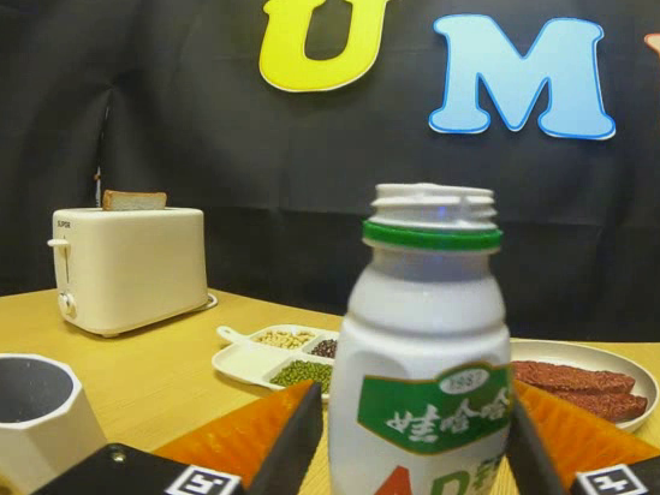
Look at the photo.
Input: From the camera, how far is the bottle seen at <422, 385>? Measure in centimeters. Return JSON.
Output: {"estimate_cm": 9.1}
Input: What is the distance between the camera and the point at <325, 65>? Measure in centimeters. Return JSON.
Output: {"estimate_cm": 68.2}
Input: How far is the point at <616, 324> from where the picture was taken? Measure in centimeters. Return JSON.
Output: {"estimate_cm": 52.0}
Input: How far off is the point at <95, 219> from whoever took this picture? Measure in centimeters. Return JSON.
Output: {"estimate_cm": 40.0}
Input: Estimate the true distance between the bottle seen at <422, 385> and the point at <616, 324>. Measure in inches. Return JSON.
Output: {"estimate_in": 24.8}
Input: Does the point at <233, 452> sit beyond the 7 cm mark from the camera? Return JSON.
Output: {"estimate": true}
